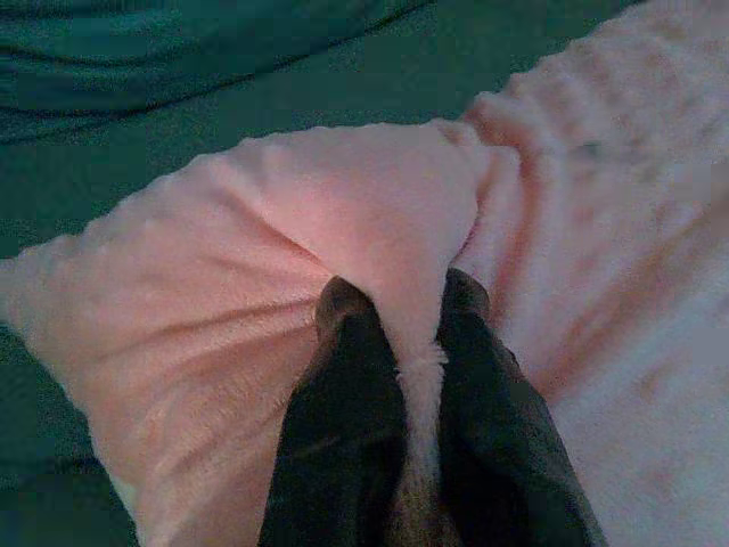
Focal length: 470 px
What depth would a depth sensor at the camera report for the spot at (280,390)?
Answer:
Roughly 0.097 m.
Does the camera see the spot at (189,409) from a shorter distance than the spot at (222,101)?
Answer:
Yep.
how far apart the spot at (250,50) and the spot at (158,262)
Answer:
Roughly 0.290 m.
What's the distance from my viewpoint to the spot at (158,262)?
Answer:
Roughly 0.125 m.
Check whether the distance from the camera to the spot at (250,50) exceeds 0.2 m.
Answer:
Yep.
